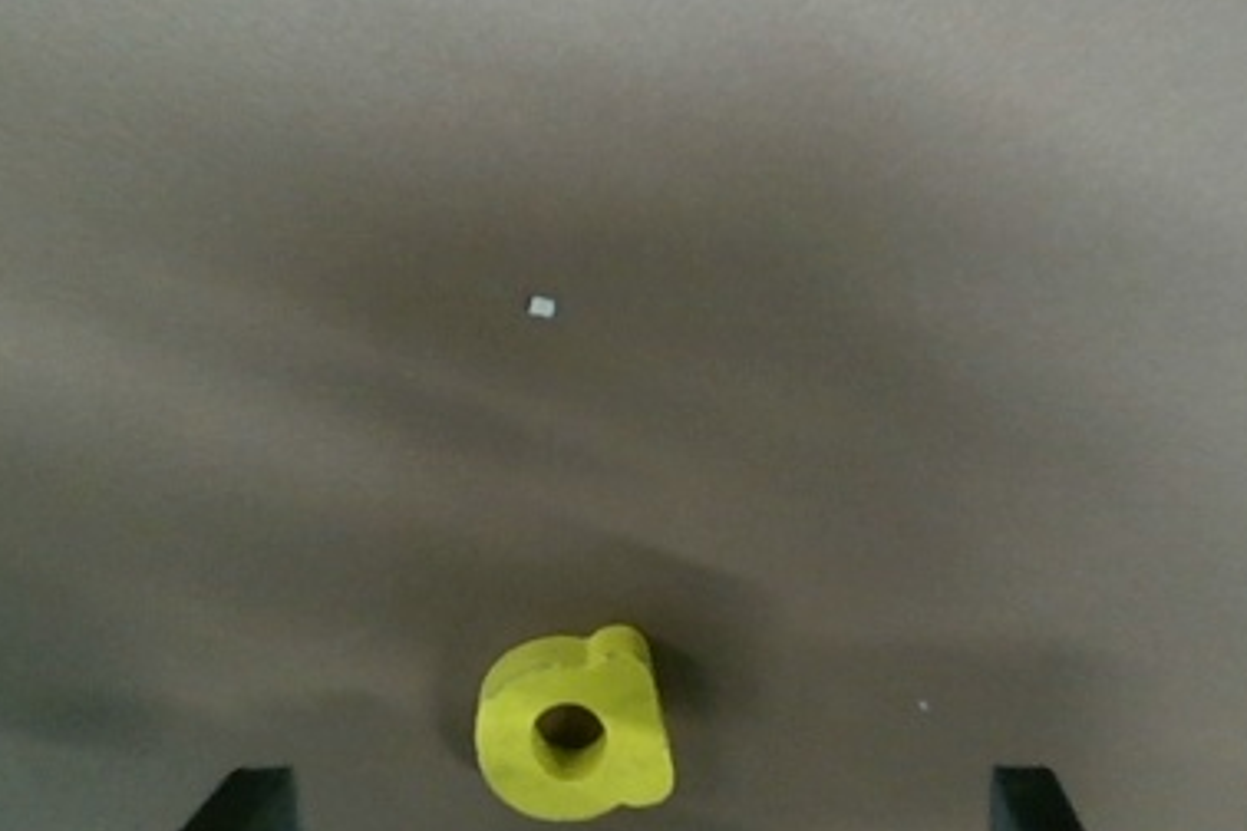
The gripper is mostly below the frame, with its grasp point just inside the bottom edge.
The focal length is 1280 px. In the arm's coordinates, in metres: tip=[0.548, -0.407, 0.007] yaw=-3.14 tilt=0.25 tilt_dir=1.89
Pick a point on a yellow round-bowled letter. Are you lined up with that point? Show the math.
Yellow round-bowled letter: pixel (569, 727)
Spot straight below the gripper: (644, 757)
Error right in the picture ≈ -0.010 m
Error up in the picture ≈ 0.002 m
Picture right, in the arm's axes = (cos(yaw), sin(yaw)) = (cos(-3.14), sin(-3.14)) = (-1.000, -0.002)
Picture up, in the arm's axes = (-sin(yaw), cos(yaw)) = (0.002, -1.000)
Move = error right × picture right + error up × picture up = -0.010 × (-1.000, -0.002) + 0.002 × (0.002, -1.000) = (0.010, -0.002) m
Goal = tip + move = (0.548, -0.407) + (0.010, -0.002) = (0.558, -0.409) m
Length of the move = √(0.010² + (-0.002)²) = 0.010 m
Lined up (within 0.02 m)? 0.010 < 0.02, so yes
